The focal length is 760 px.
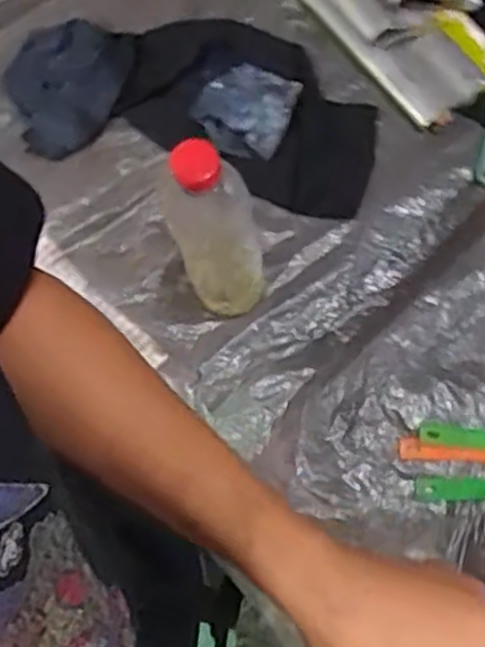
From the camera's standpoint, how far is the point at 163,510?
0.39 metres

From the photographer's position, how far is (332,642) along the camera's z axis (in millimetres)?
330

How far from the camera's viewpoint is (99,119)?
2.647 feet

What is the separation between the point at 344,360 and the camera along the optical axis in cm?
70.2

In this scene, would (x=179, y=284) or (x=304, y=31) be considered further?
(x=304, y=31)

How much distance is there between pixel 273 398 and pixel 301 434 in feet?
0.14

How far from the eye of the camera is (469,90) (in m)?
0.78

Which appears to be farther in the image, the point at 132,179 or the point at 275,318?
the point at 132,179

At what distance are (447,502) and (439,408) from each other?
0.08 metres

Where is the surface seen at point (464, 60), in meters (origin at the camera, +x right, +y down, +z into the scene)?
(0.239, -0.282, 0.789)

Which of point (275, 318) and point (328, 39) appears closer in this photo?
point (275, 318)

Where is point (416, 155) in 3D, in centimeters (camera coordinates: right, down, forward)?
(18.0, -17.3, 76.4)

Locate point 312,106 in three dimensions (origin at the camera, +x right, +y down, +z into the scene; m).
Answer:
(0.076, -0.228, 0.798)

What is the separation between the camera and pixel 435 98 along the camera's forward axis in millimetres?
775

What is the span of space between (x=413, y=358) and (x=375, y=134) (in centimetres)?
24.7

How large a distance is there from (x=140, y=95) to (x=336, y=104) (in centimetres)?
20.5

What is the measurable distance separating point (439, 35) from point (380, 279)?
0.29 m

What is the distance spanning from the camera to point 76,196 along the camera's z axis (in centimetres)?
76.0

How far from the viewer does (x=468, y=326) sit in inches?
27.47

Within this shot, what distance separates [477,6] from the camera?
32.25 inches

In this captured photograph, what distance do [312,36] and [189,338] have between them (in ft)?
1.19
